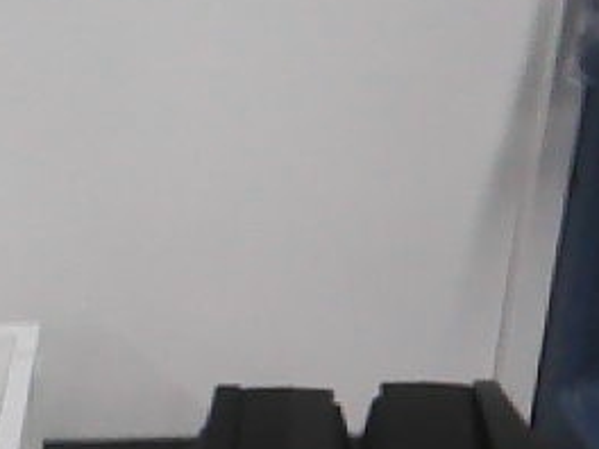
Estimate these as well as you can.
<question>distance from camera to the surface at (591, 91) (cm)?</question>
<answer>67.6 centimetres</answer>
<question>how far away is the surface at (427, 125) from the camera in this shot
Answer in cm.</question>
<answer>69.3 centimetres</answer>
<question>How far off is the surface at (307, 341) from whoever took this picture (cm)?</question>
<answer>73.7 centimetres</answer>
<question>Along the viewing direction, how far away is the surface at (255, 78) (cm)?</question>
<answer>67.0 centimetres</answer>
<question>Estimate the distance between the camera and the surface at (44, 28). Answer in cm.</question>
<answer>64.6 centimetres</answer>
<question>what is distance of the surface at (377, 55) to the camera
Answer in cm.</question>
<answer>67.4 centimetres</answer>
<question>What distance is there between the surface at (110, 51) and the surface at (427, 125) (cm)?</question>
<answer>19.8 centimetres</answer>
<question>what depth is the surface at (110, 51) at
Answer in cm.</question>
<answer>65.5 centimetres</answer>
